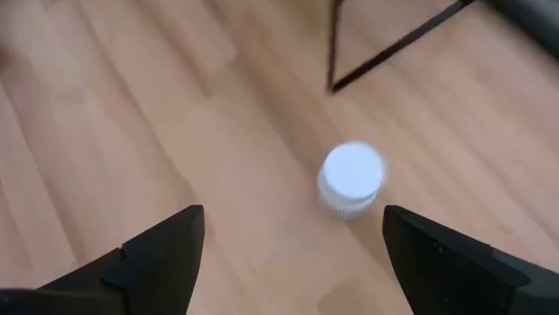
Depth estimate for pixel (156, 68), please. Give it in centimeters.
40.2
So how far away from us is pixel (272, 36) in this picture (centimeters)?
39.9
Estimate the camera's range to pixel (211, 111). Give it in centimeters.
37.7
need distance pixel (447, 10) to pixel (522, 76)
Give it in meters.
0.108
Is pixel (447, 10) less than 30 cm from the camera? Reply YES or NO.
NO
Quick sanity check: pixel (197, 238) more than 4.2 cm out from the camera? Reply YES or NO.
YES
